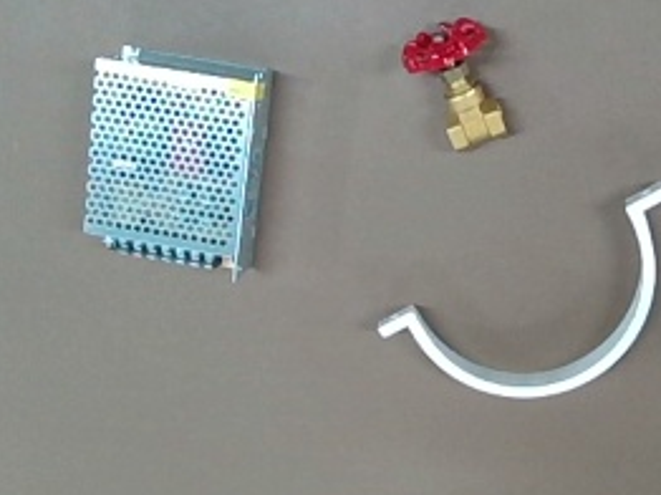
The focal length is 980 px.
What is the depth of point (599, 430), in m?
0.647
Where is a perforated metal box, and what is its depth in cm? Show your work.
Position in the image: (180, 119)
Edge pixels: (162, 258), (185, 57)
Apparent span = sqrt((185 - 162)**2 + (258 - 57)**2) = 202 px
True span ~ 12.5 cm
Depth = focal length * true span / apparent span = 980 * 12.5 / 202 = 60.6 cm
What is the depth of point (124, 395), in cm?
66.7
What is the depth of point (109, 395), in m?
0.668
